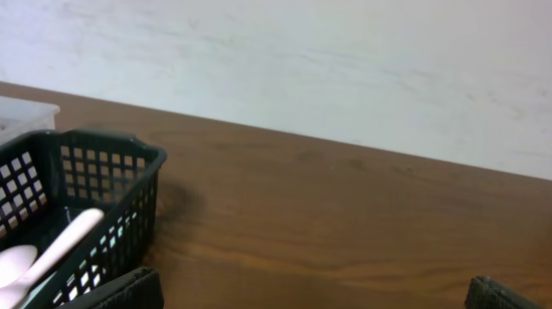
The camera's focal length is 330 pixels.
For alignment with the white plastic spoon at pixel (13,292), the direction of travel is left.
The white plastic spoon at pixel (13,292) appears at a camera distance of 9.4 inches.
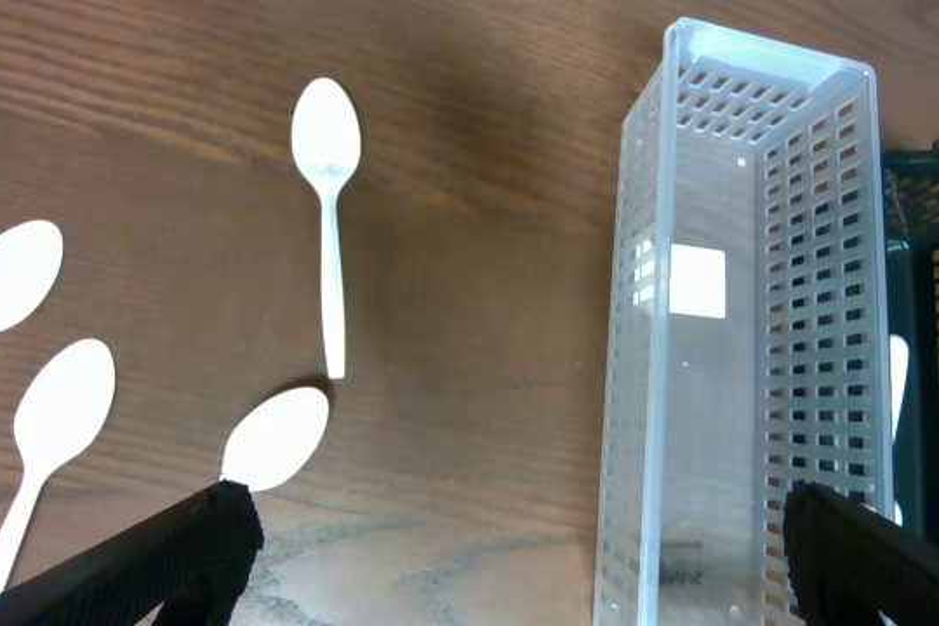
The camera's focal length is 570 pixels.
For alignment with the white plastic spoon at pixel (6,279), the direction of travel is left.
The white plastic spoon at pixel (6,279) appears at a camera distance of 11.0 inches.
